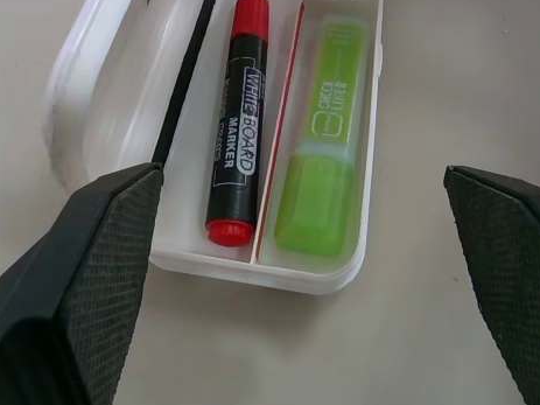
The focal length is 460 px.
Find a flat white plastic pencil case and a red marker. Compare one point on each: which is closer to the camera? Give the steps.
Flat white plastic pencil case: pixel (183, 25), depth ≈ 22.2 cm
Red marker: pixel (235, 118), depth ≈ 17.9 cm
Depths: 17.9 < 22.2
Answer: red marker
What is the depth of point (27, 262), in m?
0.062
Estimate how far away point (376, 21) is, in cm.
20.9
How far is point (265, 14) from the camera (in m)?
0.211
